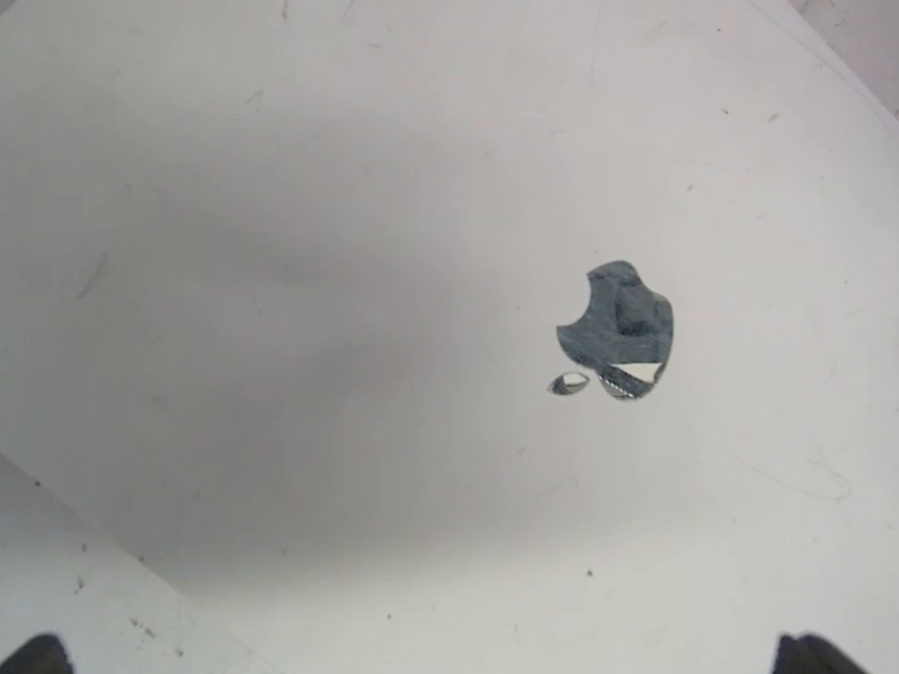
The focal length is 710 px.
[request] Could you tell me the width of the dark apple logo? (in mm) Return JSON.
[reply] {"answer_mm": 26}
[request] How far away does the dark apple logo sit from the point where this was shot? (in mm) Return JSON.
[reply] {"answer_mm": 178}
